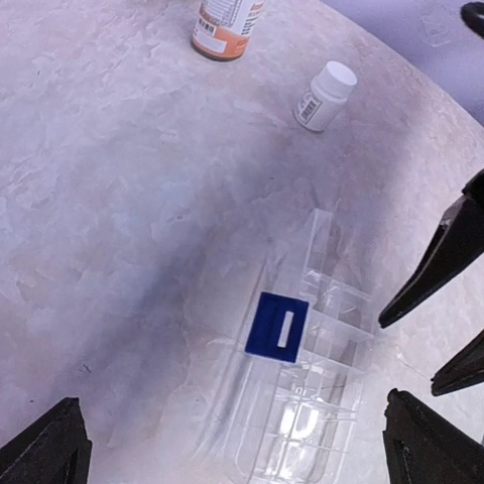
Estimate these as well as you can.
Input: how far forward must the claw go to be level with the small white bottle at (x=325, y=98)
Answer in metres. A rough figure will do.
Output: Estimated 0.22 metres.
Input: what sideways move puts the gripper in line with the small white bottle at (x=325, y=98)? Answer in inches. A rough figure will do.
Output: Best guess: 3 inches right.
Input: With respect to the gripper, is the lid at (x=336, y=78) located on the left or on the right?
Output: Easy: right.
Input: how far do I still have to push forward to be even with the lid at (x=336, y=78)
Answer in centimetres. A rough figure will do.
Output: 22 centimetres along the approach axis.
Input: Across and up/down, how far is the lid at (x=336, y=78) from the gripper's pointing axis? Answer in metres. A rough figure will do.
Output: Shift 0.08 metres right and 0.09 metres up.
